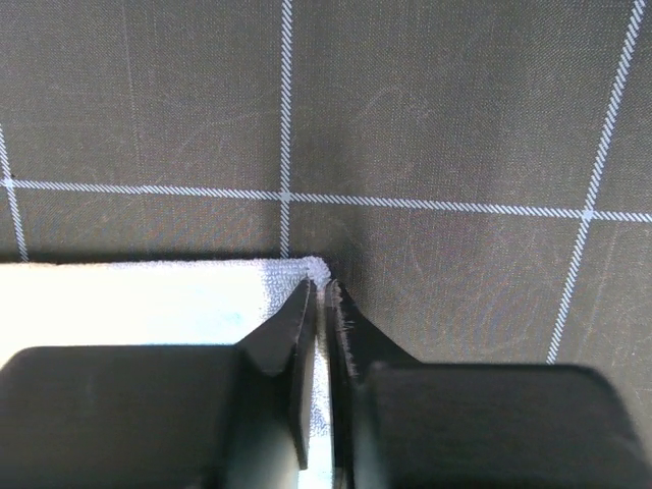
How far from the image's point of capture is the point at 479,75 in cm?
12.6

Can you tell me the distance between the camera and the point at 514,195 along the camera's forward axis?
13.6cm

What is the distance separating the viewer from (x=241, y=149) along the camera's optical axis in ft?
0.460

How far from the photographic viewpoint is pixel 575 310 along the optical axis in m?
0.146

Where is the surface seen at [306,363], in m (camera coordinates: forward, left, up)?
(0.101, 0.005, -0.030)

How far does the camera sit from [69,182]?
0.493 feet

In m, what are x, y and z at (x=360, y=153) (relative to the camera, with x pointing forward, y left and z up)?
(0.137, -0.011, 0.031)

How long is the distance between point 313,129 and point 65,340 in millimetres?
135

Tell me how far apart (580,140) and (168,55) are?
13.9 centimetres

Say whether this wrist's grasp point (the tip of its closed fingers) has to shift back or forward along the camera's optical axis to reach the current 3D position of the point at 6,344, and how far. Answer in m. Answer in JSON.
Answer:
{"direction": "forward", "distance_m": 0.020}

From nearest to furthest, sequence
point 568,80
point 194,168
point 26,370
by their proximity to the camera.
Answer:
point 26,370, point 568,80, point 194,168

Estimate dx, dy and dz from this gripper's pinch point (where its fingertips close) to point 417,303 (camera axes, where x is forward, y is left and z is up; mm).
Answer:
(2, -37, -4)

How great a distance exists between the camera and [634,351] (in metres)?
0.148

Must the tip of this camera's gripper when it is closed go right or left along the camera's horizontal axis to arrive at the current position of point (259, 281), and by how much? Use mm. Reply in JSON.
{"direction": "left", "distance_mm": 23}

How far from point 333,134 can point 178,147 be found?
0.056m

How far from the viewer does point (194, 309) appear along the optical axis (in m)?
0.157

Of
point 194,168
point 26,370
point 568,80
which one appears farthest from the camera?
point 194,168

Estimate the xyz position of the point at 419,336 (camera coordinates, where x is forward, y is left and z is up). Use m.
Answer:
(0.155, -0.036, -0.036)

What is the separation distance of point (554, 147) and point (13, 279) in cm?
20.9

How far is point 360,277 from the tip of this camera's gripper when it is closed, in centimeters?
1.6

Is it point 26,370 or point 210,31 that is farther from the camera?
point 210,31

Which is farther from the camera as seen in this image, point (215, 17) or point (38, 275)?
point (38, 275)

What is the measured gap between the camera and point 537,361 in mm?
158

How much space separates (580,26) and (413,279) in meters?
0.095

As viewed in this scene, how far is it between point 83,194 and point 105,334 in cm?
5.8

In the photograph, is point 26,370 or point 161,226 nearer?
point 26,370

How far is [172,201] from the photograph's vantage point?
149mm
